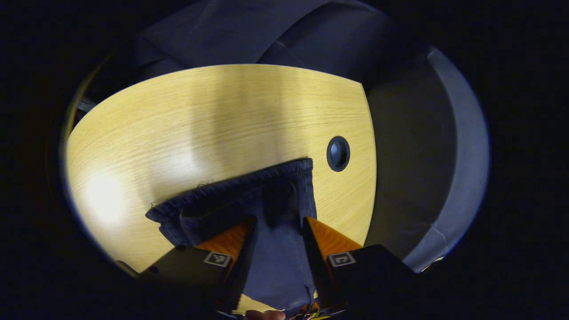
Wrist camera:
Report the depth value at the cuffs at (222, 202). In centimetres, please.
13.0 centimetres
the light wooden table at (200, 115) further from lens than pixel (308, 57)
no
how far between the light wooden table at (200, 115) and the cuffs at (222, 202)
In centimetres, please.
10.4 centimetres
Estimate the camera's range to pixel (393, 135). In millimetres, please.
221 millimetres
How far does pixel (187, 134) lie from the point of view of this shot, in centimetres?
11.7 centimetres
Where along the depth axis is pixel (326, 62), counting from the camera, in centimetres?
27.3 centimetres
